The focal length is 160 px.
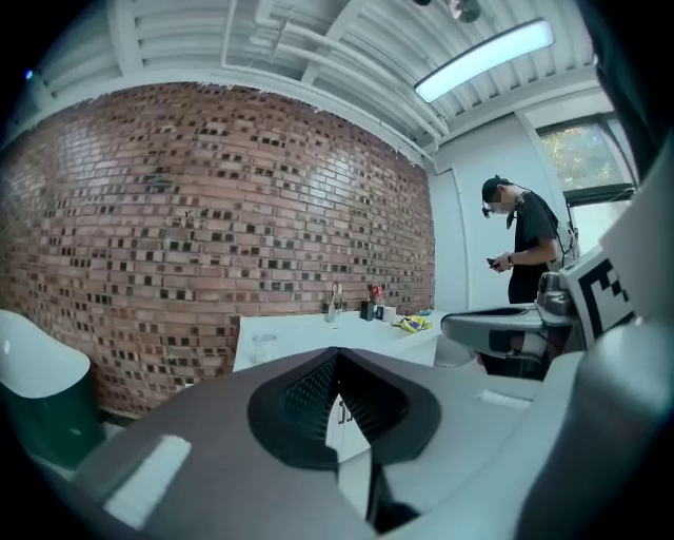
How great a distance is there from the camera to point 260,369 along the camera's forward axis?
69mm

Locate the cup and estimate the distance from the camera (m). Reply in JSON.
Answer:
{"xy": [264, 345], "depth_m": 0.420}

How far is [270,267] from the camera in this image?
83.5 cm

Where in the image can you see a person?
[526,244]

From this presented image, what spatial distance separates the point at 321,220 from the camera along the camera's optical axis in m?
0.998

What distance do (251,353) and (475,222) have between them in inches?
81.65

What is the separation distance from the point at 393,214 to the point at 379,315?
0.893 meters

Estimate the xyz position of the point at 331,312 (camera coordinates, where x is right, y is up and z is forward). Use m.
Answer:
(-0.030, -0.260, 0.926)

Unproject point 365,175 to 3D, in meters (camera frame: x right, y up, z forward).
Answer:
(0.250, 0.790, 1.215)

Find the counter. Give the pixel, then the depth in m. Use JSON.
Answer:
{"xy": [306, 332], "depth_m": 0.782}

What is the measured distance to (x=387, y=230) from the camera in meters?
1.294

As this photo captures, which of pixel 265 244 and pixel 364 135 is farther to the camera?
pixel 364 135

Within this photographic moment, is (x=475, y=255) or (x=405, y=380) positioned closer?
(x=405, y=380)

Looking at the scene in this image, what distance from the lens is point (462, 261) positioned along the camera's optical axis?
142.2cm

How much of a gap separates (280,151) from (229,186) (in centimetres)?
41.3

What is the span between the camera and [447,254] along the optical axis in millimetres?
1575

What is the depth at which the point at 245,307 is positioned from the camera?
2.499ft

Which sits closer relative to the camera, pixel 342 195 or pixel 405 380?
pixel 405 380

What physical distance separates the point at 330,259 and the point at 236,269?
1.816 feet

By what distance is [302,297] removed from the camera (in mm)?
921
